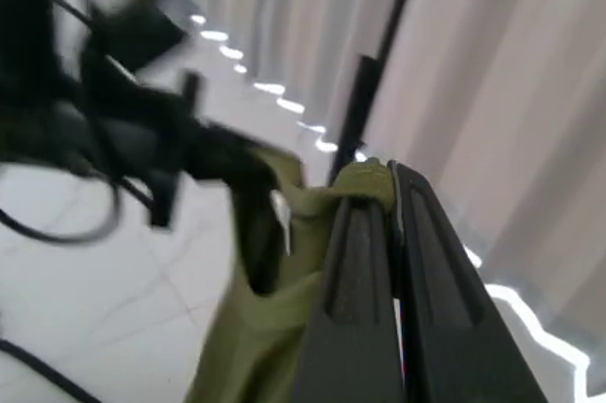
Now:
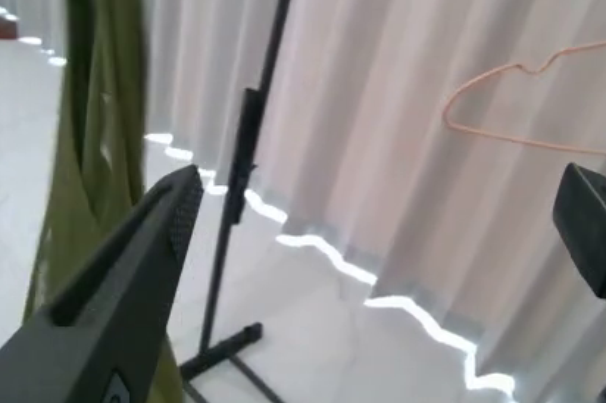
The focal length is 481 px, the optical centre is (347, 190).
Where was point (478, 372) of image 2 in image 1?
[591, 392]
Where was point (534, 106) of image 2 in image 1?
out of view
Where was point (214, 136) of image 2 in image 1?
[324, 89]
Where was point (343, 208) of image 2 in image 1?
[454, 183]
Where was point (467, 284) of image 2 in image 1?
[591, 290]
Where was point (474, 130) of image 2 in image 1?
out of view
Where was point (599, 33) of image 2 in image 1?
out of view
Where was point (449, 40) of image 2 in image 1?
out of view
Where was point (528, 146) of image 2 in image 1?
out of view
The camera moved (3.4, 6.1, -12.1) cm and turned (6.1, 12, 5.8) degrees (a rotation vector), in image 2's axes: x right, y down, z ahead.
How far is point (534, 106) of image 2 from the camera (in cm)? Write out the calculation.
Match in image 1: out of view, so can't triangulate
Depth by eye ≈ 119.1 cm
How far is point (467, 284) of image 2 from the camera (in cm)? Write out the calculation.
Match in image 1: (591, 290)
Lens distortion: small
Corrected for the turn = (591, 290) rotated by (-6.1, -12, -5.8) degrees = (490, 315)
Disparity in y = 315 - 284 = 31 px
Pixels from centre = 315 - 190 = 125 px
Depth = (focal length · move down - pixels from centre · move ahead) / disparity = (481 · 6.1 - 125 · (-12.1)) / 31 = (2934.1 - (-1512.5)) / 31 = 4446.6 / 31 = 143.4 cm
